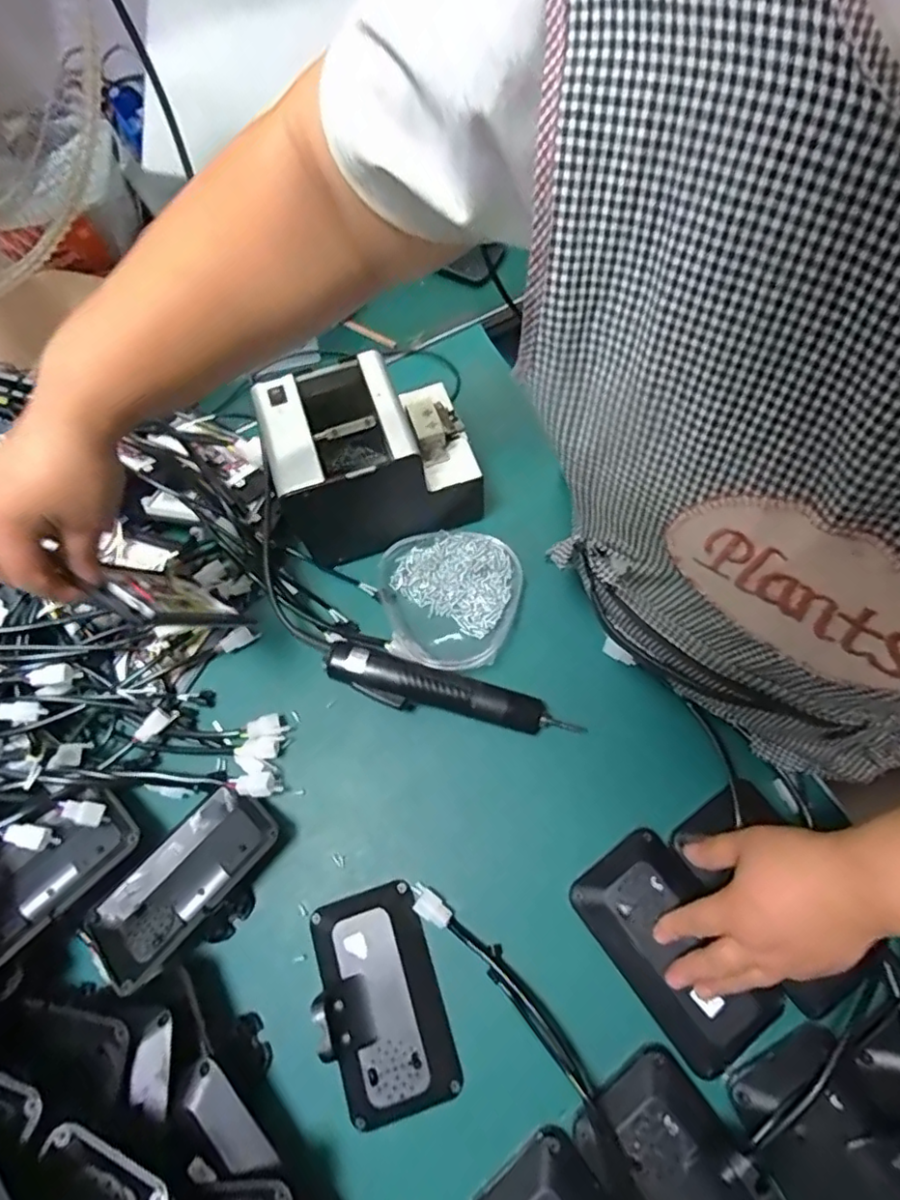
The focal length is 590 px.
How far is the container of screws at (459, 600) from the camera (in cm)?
58.4
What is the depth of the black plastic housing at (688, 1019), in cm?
46.7
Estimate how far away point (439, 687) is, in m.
0.518
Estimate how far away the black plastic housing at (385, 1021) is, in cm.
45.8
